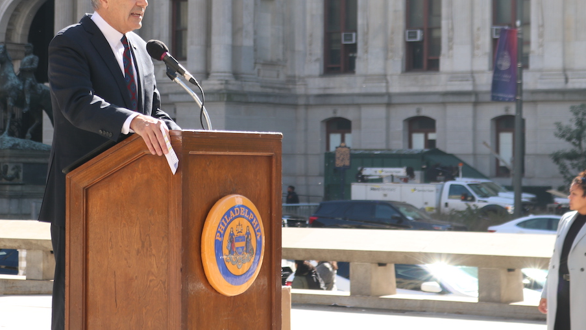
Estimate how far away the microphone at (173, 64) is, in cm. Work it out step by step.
Edges: (150, 39), (196, 86)
True span across the view ≈ 33.8 cm
Span in pixels = sqrt((196 - 150)^2 + (86 - 39)^2) = 66 px
Focal length ≈ 1230 px
Depth = focal length * true span / span in pixels = 1230 * 33.8 / 66 = 629.9 cm
